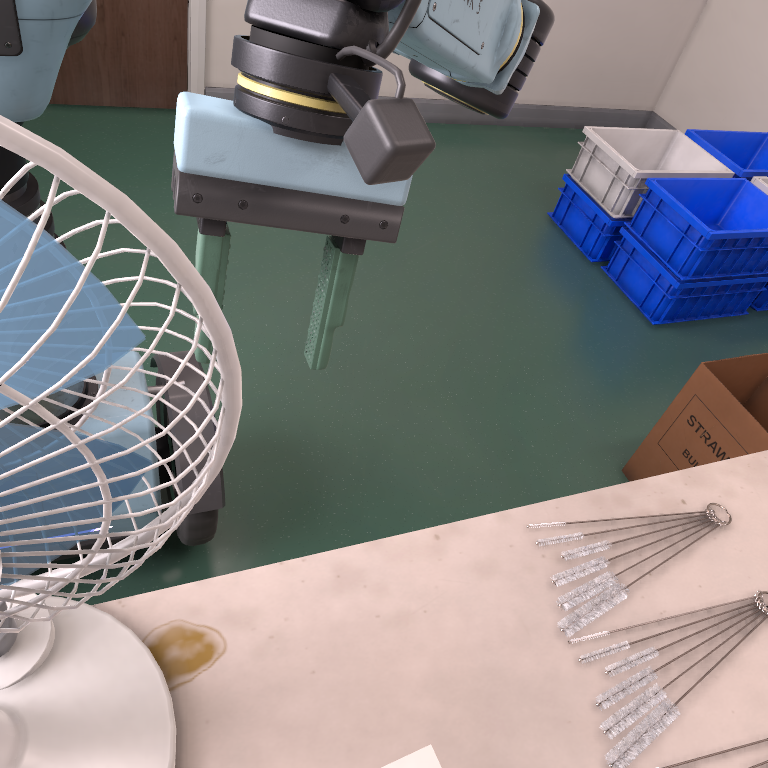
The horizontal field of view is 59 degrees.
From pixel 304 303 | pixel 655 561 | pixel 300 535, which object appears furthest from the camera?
pixel 304 303

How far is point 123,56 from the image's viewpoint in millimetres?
2338

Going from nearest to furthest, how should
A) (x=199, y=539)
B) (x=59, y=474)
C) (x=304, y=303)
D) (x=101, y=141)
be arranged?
(x=59, y=474) → (x=199, y=539) → (x=304, y=303) → (x=101, y=141)

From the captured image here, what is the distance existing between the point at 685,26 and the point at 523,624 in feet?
11.128

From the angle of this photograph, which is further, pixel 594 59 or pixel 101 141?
pixel 594 59

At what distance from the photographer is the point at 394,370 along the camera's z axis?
1.779 m

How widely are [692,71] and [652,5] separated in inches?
15.23

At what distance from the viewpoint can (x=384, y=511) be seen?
1456 millimetres

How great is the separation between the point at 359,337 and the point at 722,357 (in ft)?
3.891

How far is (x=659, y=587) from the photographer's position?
583 millimetres

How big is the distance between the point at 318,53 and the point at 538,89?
3090 millimetres

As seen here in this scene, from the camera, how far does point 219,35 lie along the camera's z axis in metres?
2.399

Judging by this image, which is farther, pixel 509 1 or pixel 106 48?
pixel 106 48

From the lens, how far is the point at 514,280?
2.205 meters

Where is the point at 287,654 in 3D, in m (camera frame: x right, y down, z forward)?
(-0.068, 0.191, 0.476)

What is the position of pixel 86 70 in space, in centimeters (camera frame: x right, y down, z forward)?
(-102.9, -108.5, 232.7)

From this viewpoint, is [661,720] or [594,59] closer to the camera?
[661,720]

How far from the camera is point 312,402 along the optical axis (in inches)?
64.44

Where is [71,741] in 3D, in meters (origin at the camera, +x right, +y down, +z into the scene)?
(-0.178, 0.204, 0.384)

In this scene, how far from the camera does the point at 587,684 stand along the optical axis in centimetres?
50.7

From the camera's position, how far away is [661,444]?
5.124 ft

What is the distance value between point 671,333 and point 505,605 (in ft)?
6.141

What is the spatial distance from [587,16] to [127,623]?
10.310ft
